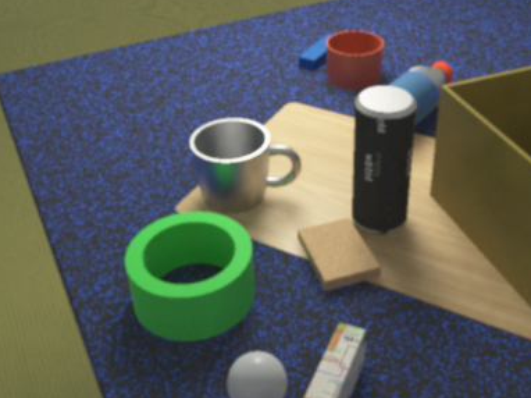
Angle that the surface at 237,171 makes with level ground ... 88°
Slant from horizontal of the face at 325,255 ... 0°
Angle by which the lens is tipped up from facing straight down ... 52°
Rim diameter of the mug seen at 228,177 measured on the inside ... 71 mm
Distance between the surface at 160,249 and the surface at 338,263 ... 154 mm
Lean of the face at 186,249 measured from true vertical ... 0°
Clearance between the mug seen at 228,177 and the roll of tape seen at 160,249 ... 50 mm
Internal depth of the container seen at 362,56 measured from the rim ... 46 mm
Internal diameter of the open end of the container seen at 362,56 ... 69 mm
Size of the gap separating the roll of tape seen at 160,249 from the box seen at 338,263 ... 54 mm
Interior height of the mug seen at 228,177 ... 65 mm
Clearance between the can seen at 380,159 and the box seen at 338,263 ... 5 mm
